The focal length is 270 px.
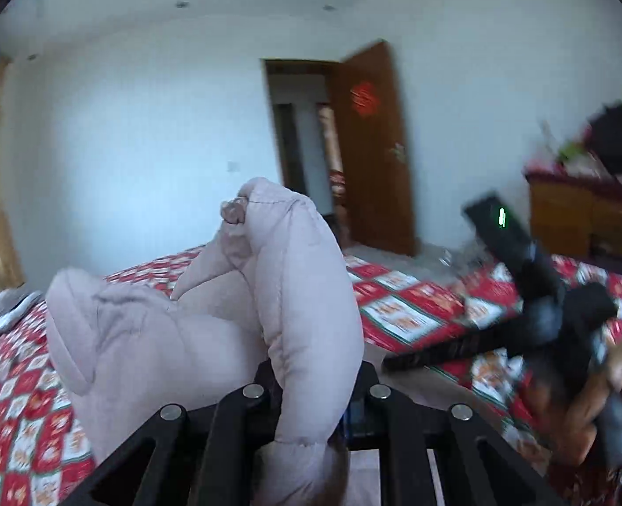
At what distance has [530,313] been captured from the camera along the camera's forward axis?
3.43 inches

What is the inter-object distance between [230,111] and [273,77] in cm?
101.0

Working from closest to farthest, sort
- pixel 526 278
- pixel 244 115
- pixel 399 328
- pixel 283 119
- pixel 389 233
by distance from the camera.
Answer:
pixel 526 278
pixel 399 328
pixel 244 115
pixel 389 233
pixel 283 119

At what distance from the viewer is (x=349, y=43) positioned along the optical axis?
2.274 meters

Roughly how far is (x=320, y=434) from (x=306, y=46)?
313.7cm

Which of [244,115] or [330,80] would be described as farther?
[330,80]

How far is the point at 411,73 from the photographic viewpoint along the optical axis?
6.046ft

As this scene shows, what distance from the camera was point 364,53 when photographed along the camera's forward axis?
2.027m

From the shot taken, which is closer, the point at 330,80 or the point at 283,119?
the point at 330,80

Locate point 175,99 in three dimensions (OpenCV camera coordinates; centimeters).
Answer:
(-114.9, -132.2, 182.3)

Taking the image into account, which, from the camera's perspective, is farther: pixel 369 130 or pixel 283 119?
pixel 283 119

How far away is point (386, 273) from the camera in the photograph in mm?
632

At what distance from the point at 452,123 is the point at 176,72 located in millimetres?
2318

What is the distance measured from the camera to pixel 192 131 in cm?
196.6

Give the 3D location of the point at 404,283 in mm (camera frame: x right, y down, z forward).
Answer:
(203, 65, 563)

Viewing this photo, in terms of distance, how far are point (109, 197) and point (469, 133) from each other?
2.793 meters

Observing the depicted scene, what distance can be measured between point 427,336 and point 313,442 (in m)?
0.365

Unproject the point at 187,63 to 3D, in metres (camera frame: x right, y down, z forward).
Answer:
(-1.093, -1.702, 1.789)

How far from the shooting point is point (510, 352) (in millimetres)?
89

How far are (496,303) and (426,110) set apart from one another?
2.061 m

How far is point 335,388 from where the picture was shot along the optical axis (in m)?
0.070

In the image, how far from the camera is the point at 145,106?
1708 millimetres

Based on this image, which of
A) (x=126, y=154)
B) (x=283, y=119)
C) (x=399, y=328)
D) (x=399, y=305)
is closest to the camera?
(x=399, y=328)
